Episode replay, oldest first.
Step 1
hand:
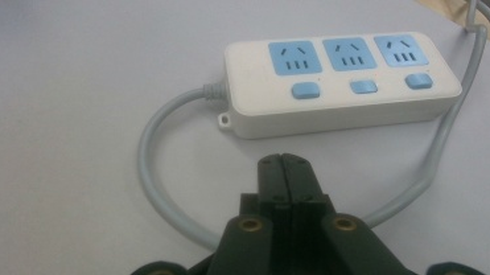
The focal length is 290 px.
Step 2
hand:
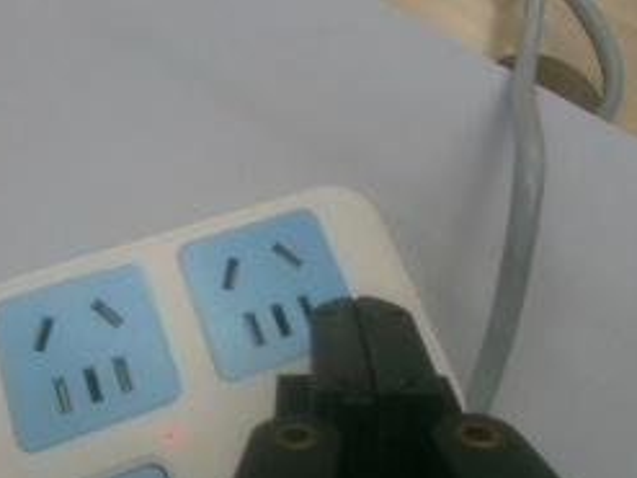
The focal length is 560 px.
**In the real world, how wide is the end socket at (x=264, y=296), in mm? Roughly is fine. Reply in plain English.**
The estimated width of the end socket at (x=264, y=296) is 35 mm.

